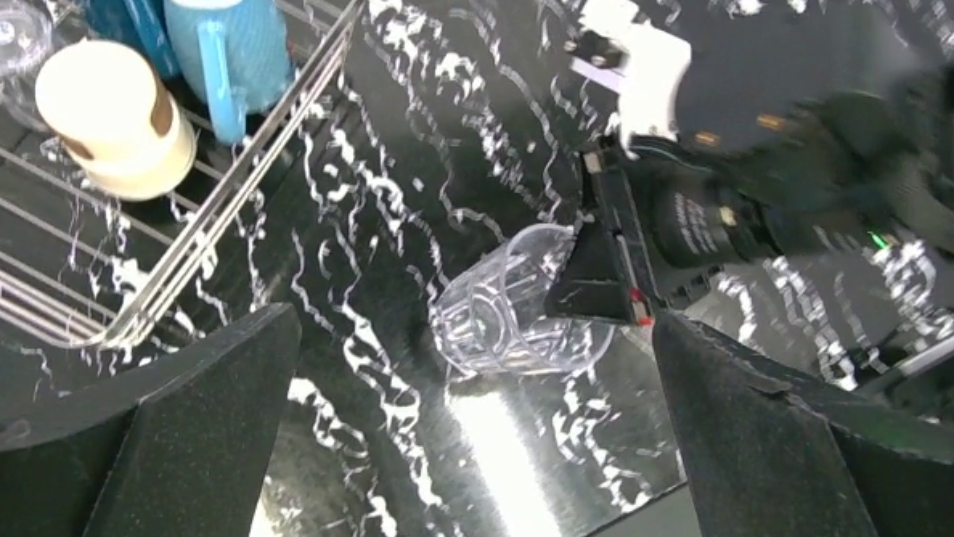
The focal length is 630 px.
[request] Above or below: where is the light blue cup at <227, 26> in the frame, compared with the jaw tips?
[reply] above
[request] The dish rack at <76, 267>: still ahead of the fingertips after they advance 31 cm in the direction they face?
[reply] no
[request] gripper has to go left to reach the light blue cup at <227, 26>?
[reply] yes
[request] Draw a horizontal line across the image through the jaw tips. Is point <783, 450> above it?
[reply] no
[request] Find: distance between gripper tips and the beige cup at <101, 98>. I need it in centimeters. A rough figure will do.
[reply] 33 cm
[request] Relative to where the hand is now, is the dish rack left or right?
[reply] left
